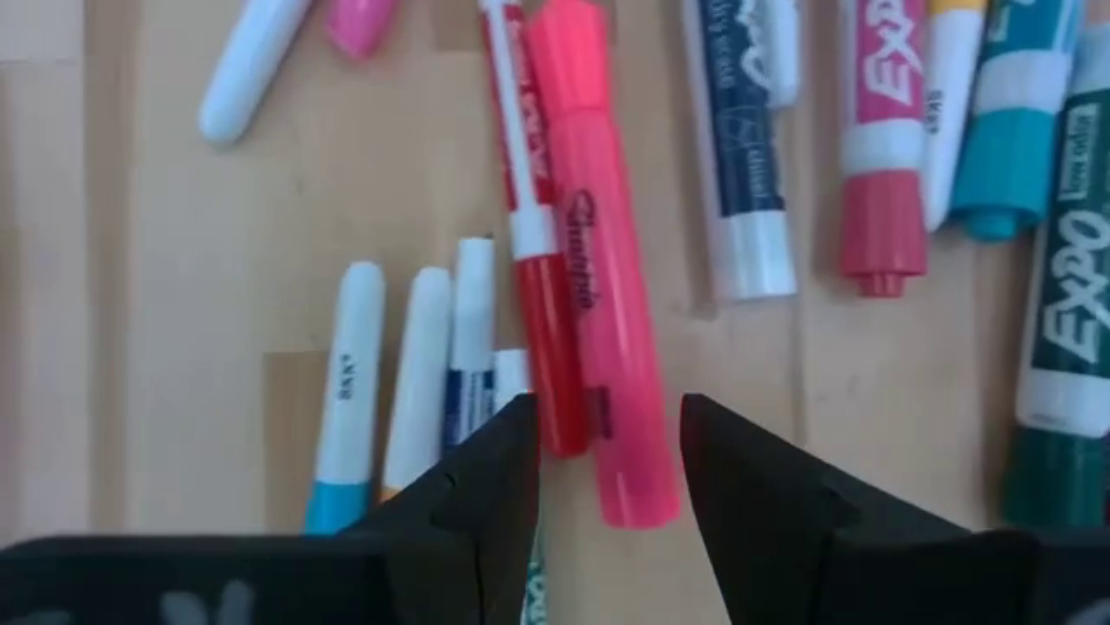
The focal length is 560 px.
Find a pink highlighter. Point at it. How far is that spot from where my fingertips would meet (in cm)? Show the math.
Where the fingertips would meet: pixel (611, 412), depth ~ 10.9 cm
Pink highlighter: pixel (637, 483), depth ~ 12.2 cm
Forward = object depth - fingertip depth = 12.2 - 10.9 = 1.3 cm
Right of the fingertips ~ 0.7 cm
Down from the fingertips ~ 1.8 cm
Straight-line distance = sqrt(forward**2 + right**2 + down**2) = sqrt(1.3**2 + 0.7**2 + 1.8**2) = 2.3 cm
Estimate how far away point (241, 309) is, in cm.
13.8
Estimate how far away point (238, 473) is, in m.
0.137
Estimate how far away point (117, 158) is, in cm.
13.9
